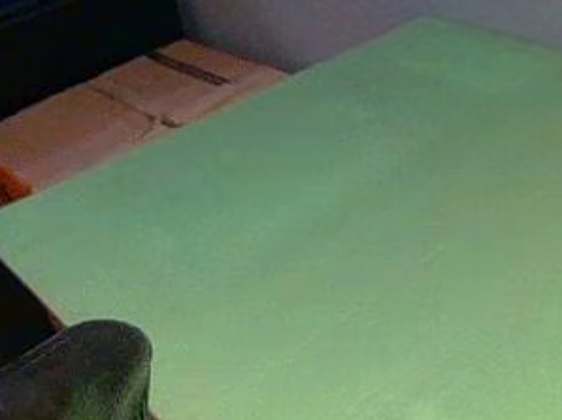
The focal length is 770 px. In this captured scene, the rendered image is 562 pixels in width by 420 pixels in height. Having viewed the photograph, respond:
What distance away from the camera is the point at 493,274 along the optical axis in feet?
1.353

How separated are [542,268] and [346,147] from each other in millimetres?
181

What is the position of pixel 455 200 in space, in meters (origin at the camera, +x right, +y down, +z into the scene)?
(0.109, -0.005, 0.474)

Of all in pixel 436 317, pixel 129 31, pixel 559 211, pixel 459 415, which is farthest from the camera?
pixel 129 31

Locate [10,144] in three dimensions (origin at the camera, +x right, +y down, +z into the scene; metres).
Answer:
(-0.285, -0.067, 0.840)

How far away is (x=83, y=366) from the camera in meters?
0.083

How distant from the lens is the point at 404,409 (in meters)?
0.341

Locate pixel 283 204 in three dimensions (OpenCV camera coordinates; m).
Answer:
(0.003, -0.002, 0.494)

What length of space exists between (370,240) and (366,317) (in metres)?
0.067

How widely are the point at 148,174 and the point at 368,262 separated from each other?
190 millimetres

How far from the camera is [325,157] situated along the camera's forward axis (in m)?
0.537

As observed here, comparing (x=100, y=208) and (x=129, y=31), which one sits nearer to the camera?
(x=100, y=208)

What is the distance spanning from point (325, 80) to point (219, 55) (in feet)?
1.046

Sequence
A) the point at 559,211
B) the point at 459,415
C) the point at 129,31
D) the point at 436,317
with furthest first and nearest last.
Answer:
the point at 129,31, the point at 559,211, the point at 436,317, the point at 459,415

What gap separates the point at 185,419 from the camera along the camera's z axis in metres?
0.354

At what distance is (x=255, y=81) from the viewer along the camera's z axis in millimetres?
868

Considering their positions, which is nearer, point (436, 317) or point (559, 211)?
point (436, 317)

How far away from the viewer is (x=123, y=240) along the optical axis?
0.484 metres

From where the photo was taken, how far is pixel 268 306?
413mm

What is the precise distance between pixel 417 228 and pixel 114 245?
0.187 meters

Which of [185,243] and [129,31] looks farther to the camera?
[129,31]

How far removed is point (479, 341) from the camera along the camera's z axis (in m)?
0.371

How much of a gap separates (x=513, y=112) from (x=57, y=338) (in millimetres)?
511
